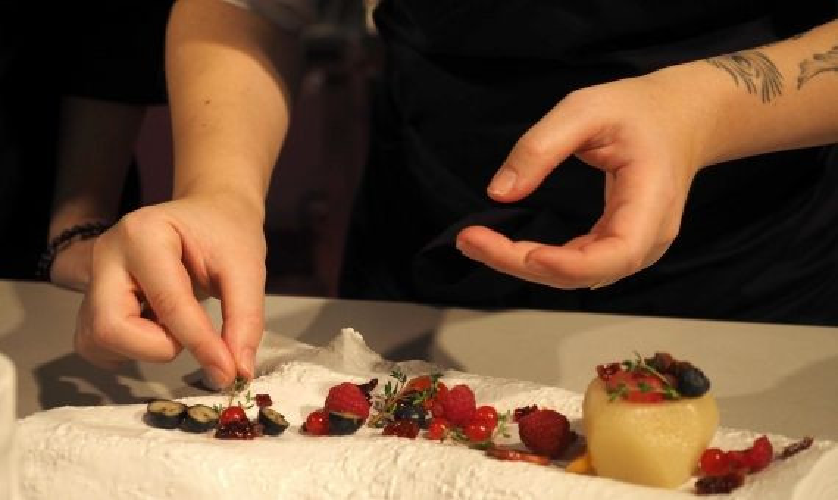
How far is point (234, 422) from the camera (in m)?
0.784
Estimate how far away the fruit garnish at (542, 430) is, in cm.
76.5
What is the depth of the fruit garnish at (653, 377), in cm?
74.0
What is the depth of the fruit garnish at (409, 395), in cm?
81.1
